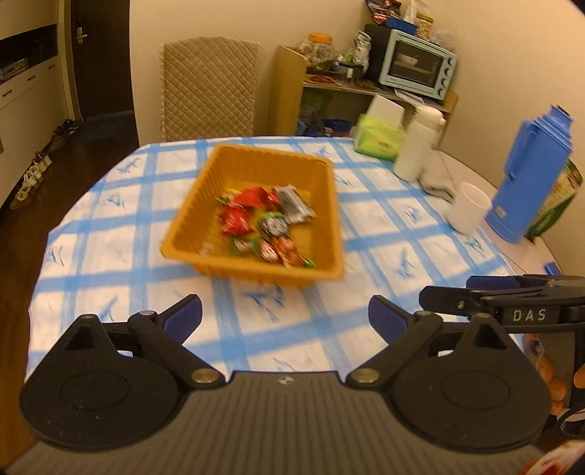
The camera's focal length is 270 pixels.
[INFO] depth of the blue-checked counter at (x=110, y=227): 15 in.
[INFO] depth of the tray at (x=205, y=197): 16 in.
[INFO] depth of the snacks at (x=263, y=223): 16 in.
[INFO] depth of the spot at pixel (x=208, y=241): 16 in.
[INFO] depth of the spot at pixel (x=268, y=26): 41 in.
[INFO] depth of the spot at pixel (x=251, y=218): 17 in.
